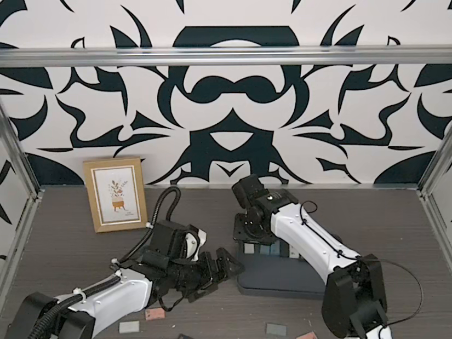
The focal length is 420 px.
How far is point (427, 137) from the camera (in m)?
1.15
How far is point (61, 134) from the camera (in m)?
1.13
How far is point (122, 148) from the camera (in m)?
1.16
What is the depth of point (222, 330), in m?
0.94
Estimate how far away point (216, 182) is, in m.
1.25
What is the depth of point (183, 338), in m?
0.93
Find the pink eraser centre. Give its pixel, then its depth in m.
(309, 338), 0.928 m
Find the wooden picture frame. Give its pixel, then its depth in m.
(118, 195), 1.081 m
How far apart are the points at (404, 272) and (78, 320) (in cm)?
48.5
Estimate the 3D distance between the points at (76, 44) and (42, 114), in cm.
22.9
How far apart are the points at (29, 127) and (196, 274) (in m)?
0.65
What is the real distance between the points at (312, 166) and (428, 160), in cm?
33.3
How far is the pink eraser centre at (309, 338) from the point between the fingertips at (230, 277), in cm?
22.7
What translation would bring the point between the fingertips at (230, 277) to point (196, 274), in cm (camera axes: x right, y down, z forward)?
-7.0, -1.6, -8.7
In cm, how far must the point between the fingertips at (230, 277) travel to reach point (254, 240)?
12.2
